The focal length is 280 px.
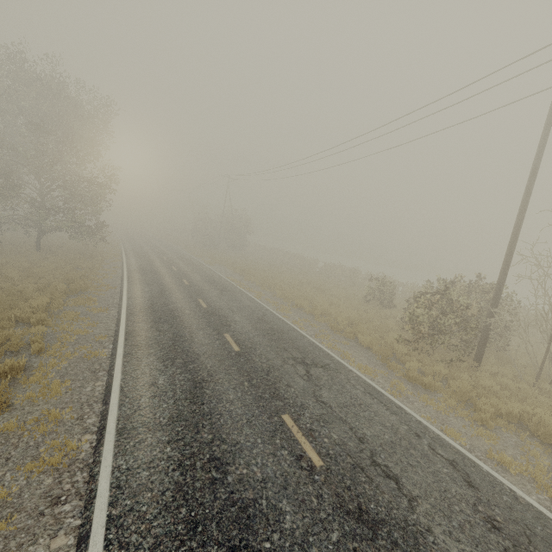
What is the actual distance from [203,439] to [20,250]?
25.5 metres

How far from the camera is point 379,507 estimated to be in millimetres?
4617

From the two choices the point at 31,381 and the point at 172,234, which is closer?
the point at 31,381

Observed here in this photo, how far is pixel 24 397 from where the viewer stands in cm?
648

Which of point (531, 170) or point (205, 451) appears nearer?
point (205, 451)

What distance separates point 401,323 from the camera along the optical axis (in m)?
16.0

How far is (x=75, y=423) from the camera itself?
5.90m

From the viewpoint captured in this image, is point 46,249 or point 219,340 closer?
point 219,340

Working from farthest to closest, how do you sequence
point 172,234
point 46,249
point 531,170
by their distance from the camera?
1. point 172,234
2. point 46,249
3. point 531,170

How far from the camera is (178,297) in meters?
15.0

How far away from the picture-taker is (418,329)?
38.6 feet

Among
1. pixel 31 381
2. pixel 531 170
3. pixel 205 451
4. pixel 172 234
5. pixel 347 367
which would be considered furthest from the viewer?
pixel 172 234

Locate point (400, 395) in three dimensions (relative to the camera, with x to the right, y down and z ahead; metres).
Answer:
(3.83, 3.68, 8.49)

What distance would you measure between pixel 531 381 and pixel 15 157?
112 feet

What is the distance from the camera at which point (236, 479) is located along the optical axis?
4.80 meters

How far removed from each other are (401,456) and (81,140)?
1075 inches

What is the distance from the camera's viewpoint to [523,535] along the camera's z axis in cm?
454

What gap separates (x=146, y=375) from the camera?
300 inches

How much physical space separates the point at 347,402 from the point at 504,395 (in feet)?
20.4

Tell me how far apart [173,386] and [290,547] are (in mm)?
4509

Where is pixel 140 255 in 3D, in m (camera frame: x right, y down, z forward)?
(-13.73, -2.05, 27.89)
